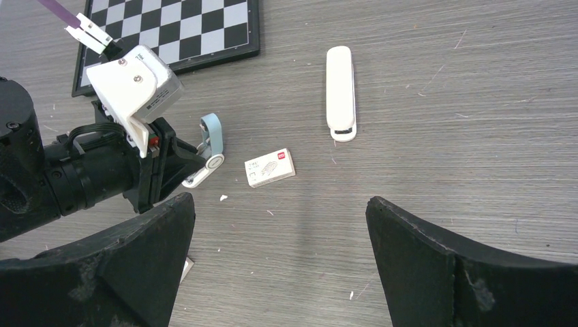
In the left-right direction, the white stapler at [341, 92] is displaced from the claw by 62 mm right.
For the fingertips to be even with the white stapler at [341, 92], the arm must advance 176 mm.
